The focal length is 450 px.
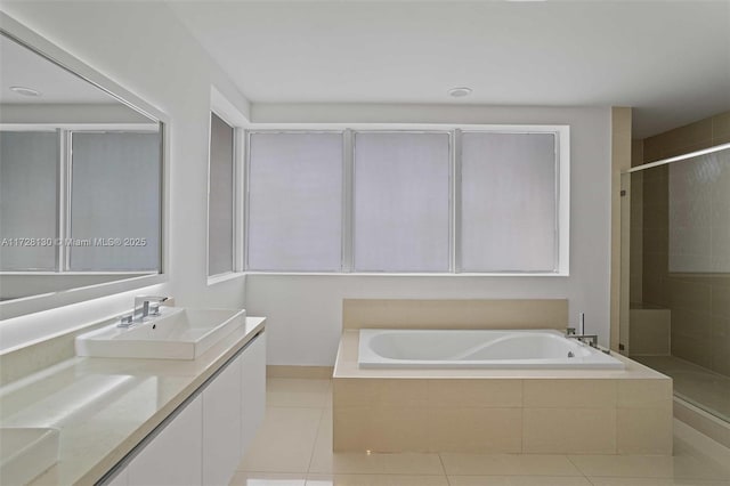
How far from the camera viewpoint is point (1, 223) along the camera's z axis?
4.30ft

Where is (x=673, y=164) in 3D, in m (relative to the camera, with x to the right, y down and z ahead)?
(2.42, -0.61, 3.49)

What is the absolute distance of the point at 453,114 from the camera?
389 cm

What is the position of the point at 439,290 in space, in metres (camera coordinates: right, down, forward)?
(0.66, 0.42, 3.94)

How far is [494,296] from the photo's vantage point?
12.9 ft

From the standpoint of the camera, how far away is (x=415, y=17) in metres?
2.38

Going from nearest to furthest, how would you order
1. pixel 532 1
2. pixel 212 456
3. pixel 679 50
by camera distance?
1. pixel 212 456
2. pixel 532 1
3. pixel 679 50

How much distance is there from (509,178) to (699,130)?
1949 millimetres

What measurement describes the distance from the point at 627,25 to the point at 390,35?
4.29ft

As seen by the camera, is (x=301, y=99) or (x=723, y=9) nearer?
(x=723, y=9)

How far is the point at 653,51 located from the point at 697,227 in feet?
4.57

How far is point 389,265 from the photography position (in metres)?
4.13

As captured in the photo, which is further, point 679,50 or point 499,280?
point 499,280

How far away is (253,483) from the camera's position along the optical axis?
2.30 m

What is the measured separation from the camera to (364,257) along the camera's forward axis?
4.14 metres

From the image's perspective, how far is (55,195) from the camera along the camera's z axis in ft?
5.08

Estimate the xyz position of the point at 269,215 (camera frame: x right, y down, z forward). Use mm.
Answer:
(-890, -261, 4164)

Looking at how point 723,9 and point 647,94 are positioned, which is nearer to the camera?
point 723,9

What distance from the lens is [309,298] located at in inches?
157

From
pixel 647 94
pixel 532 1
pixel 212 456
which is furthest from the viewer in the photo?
pixel 647 94

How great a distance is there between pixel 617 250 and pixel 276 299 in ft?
9.98

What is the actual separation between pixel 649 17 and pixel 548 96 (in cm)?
126

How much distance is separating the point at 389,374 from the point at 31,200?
2.02 meters
